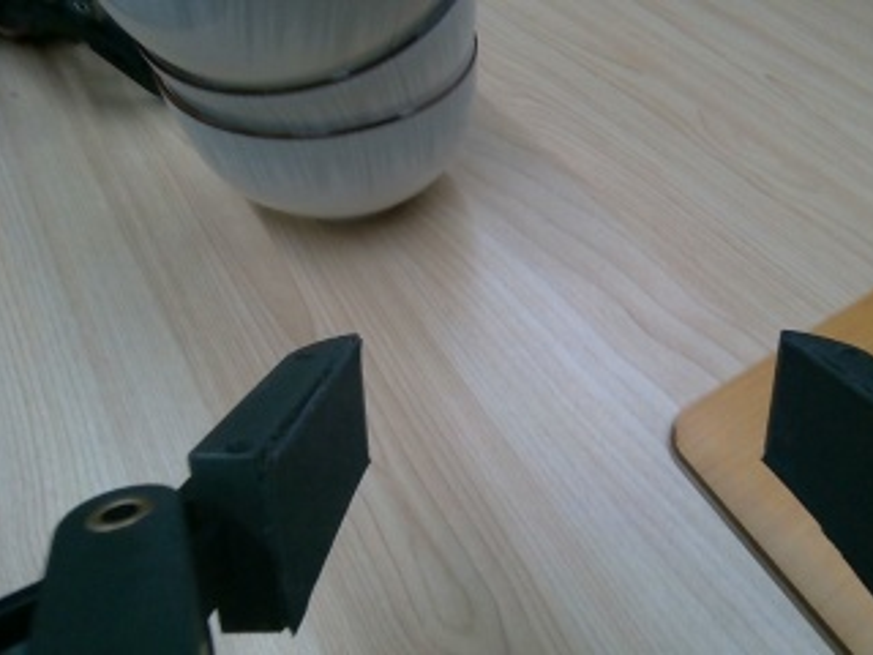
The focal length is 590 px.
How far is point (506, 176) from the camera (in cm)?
27.4
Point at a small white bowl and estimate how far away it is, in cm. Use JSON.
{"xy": [328, 176], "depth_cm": 19.6}
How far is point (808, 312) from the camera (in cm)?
23.5
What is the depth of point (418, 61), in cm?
18.1
